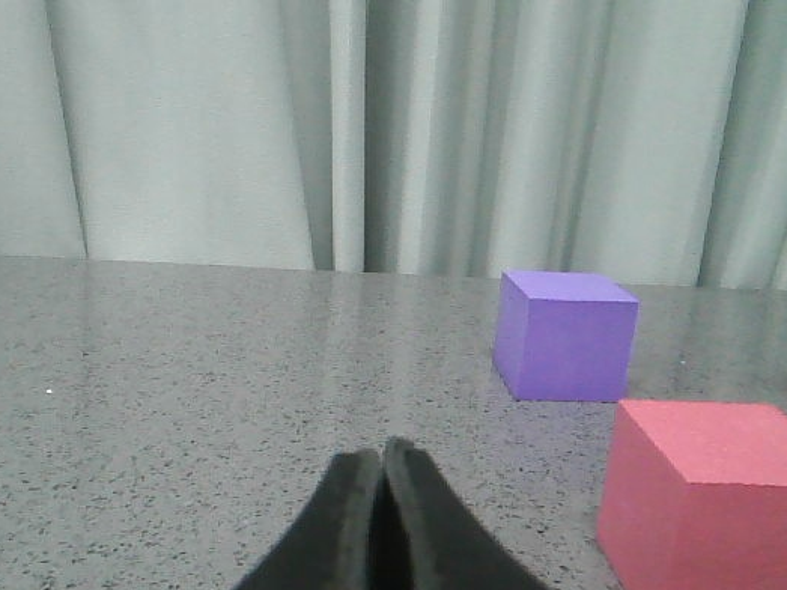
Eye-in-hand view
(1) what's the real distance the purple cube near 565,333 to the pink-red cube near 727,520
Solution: 18.6 cm
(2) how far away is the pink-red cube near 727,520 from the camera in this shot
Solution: 22.3 cm
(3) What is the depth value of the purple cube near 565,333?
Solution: 40.1 cm
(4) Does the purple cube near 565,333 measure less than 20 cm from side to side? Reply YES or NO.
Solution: YES
